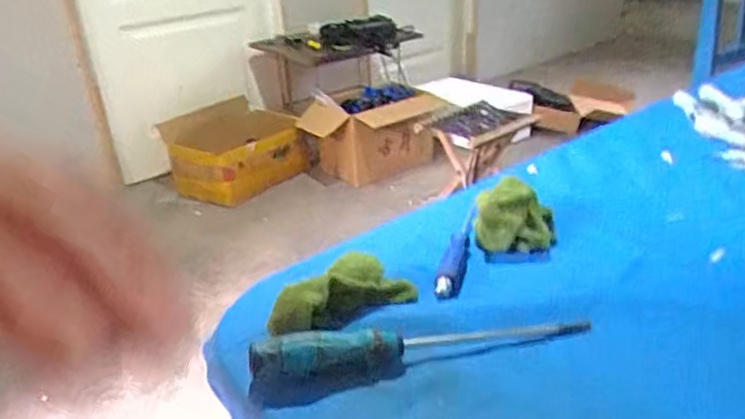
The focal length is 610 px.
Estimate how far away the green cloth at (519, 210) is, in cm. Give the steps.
Opposite edges: (473, 221), (554, 221)
True size ≈ 7.6 cm
Apparent size = 554 - 473 = 81 px
Depth = focal length · true size / apparent size = 610 · 7.6 / 81 = 57.2 cm
